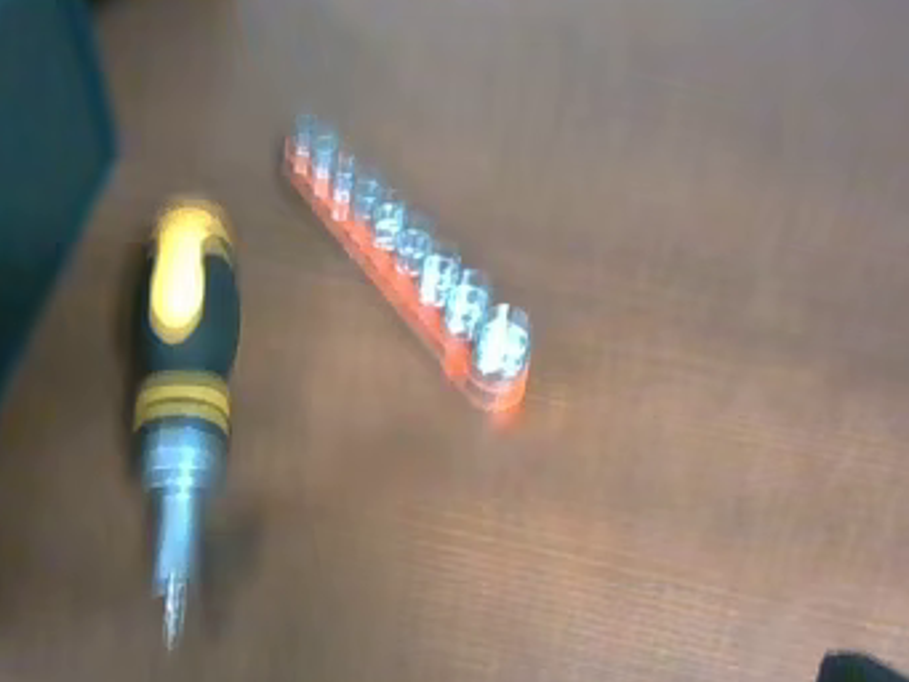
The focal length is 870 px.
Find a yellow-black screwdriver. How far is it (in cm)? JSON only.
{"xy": [187, 302], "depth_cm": 22.8}
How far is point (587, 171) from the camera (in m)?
0.312
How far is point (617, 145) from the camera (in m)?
0.321
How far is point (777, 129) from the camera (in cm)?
33.1
